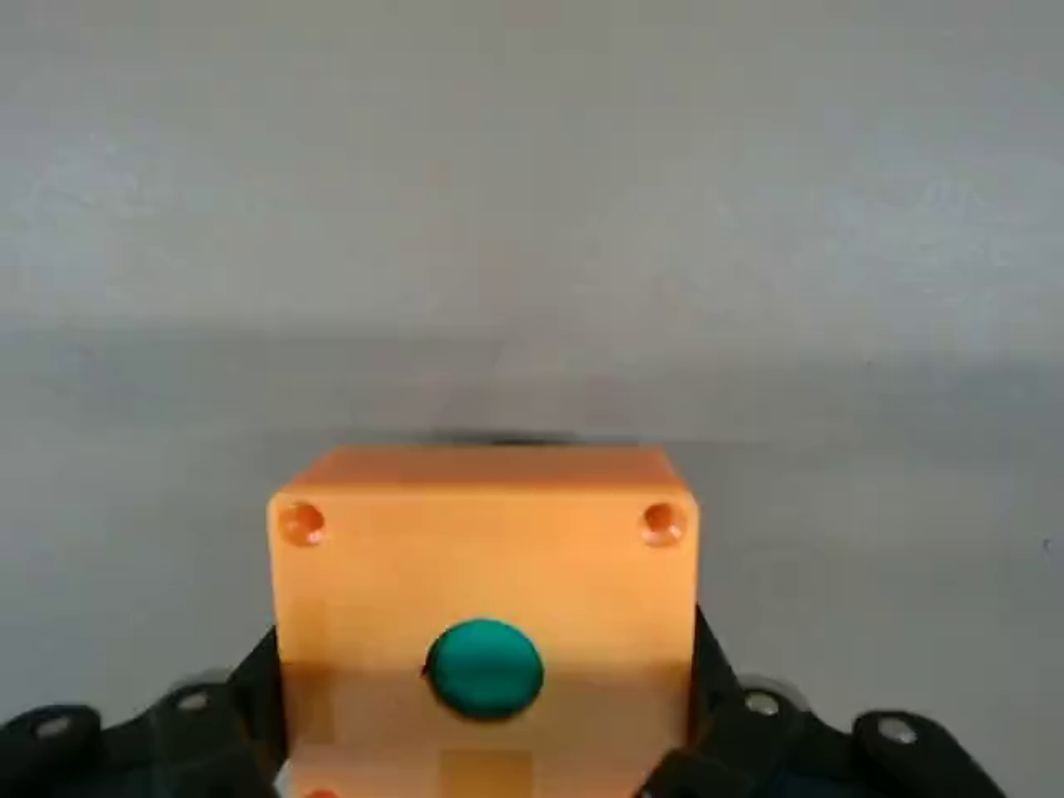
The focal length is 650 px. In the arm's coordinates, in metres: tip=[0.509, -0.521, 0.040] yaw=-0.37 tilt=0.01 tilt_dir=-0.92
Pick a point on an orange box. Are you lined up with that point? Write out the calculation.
Orange box: at (482, 566)
Where the gripper would land: (500, 617)
Gap right in the image ≈ -0.001 m
Gap up in the image ≈ 0.027 m
Image right, in the arm's axes = (cos(yaw), sin(yaw)) = (cos(-0.37), sin(-0.37)) = (0.932, -0.362)
Image up, in the arm's axes = (-sin(yaw), cos(yaw)) = (0.362, 0.932)
Move = gap right × image right + gap up × image up = -0.001 × (0.932, -0.362) + 0.027 × (0.362, 0.932) = (0.009, 0.026) m
Target = tip + move = (0.509, -0.521) + (0.009, 0.026) = (0.518, -0.495) m
Distance to move = √(0.009² + 0.026²) = 0.028 m
Lined up (within 0.02 m)? 0.028 ≥ 0.02, so no
